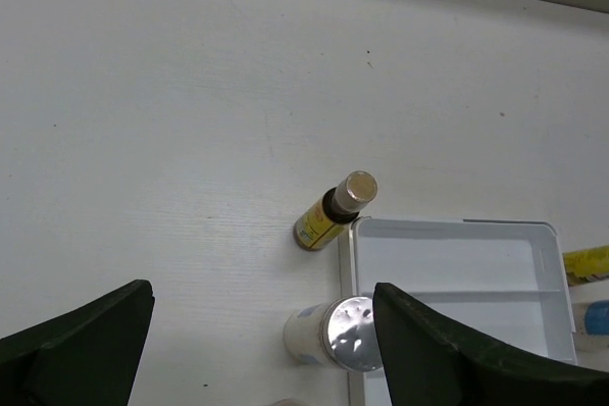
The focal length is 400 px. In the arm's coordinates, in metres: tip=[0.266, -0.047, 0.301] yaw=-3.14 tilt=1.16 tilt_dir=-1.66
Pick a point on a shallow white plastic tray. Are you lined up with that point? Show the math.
Shallow white plastic tray: pixel (492, 274)
Going straight down, the gripper lands at: (210, 332)
Error right in the image: about 0.342 m
Error up in the image: about 0.074 m
Image right, in the arm's axes = (cos(yaw), sin(yaw)) = (cos(-3.14), sin(-3.14)) = (-1.000, -0.002)
Image up, in the arm's axes = (-sin(yaw), cos(yaw)) = (0.002, -1.000)
Move = error right * image right + error up * image up = 0.342 * (-1.000, -0.002) + 0.074 * (0.002, -1.000) = (-0.342, -0.075) m
New position = tip + move = (0.266, -0.047) + (-0.342, -0.075) = (-0.076, -0.122) m
Length of the move = sqrt((-0.342)^2 + (-0.075)^2) = 0.350 m
Lined up (within 0.02 m)? 0.350 >= 0.02, so no
